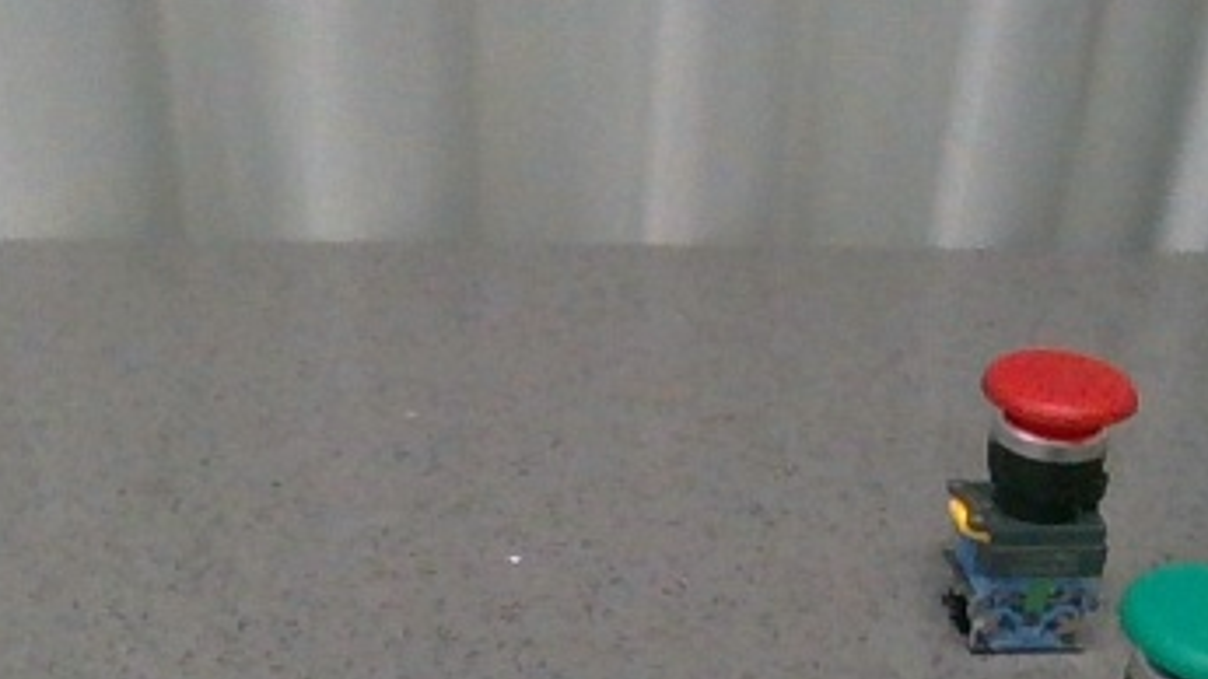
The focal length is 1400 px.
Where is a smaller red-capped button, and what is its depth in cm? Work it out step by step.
Pixel: (1059, 397)
Endpoints: (985, 393), (1136, 393)
Size in pixels = 1136 − 985 = 151 px
Actual size ≈ 3.7 cm
Depth = focal length × actual size / size in pixels = 1400 × 3.7 / 151 = 34.3 cm
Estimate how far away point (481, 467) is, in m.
0.465
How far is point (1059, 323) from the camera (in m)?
0.583
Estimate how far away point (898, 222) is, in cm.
66.6
